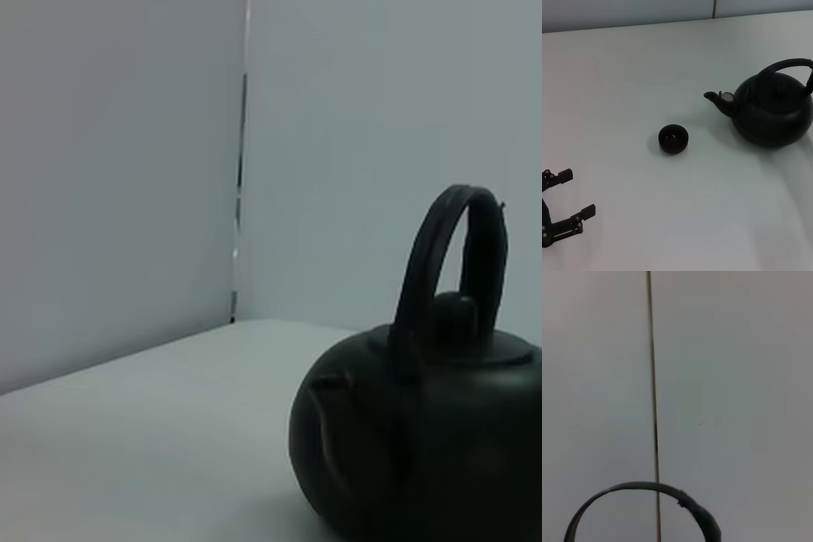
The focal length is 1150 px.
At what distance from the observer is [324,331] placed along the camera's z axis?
3.145ft

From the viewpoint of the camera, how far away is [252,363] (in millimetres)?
832

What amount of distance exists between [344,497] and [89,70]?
15.85 inches

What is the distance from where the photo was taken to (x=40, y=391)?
2.386 feet

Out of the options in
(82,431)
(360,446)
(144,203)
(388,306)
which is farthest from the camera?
(388,306)

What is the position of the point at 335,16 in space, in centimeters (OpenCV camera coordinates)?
(5.1, -20.3, 93.6)

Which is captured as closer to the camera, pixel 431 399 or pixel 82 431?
pixel 431 399

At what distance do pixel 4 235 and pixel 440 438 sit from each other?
1.159ft

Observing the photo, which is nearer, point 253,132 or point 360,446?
point 360,446

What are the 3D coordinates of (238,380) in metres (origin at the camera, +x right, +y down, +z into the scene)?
(-0.022, 0.075, 0.780)

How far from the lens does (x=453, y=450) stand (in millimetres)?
450

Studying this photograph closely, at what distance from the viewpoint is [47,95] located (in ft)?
2.39

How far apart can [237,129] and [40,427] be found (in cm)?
39.4

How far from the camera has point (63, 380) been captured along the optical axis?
756 millimetres

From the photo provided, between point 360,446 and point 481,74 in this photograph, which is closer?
point 360,446

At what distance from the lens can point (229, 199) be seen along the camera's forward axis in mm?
971

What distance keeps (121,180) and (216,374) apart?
154 millimetres

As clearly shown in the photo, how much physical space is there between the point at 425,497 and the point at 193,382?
13.27 inches

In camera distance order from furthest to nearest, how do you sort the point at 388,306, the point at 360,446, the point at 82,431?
1. the point at 388,306
2. the point at 82,431
3. the point at 360,446

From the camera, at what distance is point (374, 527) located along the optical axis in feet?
1.53

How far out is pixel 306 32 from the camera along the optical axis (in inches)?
37.32

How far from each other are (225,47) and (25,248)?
29.1 centimetres

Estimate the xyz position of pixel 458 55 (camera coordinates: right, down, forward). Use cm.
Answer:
(14.3, -16.5, 89.9)
